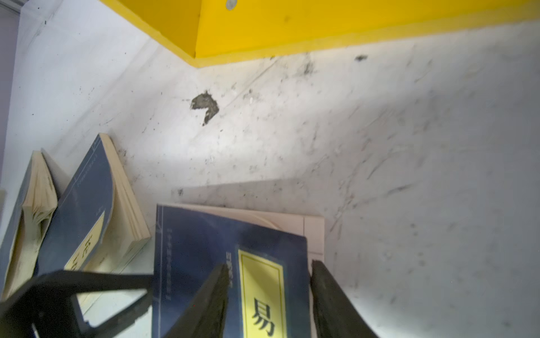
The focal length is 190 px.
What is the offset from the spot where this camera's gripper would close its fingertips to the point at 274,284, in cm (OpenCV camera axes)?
(0.5, 0.7, 0.2)

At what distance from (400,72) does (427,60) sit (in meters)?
0.012

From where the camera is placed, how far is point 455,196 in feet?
0.299

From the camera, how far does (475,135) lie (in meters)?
0.090

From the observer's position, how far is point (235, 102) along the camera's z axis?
0.149 metres

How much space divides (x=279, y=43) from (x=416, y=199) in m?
0.117

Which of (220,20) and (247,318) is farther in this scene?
(220,20)

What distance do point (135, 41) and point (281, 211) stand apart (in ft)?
0.792

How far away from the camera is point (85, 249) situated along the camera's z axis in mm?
180

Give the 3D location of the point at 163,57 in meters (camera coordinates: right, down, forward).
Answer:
(-0.104, -0.100, 0.191)

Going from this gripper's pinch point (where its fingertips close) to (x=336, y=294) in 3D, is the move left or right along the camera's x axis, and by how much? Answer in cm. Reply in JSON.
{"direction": "right", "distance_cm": 2.7}

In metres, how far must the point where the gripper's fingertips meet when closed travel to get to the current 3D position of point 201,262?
0.055

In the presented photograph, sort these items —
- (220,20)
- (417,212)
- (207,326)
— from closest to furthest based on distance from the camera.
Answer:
(207,326) < (417,212) < (220,20)

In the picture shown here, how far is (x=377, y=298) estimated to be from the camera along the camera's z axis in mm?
101

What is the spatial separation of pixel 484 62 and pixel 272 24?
4.53 inches

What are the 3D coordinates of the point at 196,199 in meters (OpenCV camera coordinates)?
(-0.059, 0.028, 0.159)

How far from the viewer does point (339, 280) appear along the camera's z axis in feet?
0.359

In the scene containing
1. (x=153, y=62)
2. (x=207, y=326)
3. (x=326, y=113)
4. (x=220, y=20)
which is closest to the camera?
(x=207, y=326)

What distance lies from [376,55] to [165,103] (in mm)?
179

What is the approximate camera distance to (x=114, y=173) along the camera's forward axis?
19.2 centimetres

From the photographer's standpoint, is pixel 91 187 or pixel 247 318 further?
pixel 91 187

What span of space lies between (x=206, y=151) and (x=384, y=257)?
0.456 ft

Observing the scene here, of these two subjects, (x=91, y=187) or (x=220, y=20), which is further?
(x=91, y=187)

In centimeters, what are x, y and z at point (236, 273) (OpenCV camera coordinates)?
(-1.8, 6.0, 11.0)

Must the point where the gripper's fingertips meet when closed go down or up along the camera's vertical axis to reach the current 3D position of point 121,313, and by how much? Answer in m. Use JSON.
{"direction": "down", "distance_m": 0.060}

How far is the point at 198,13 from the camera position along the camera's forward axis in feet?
0.507

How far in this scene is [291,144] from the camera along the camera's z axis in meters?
0.128
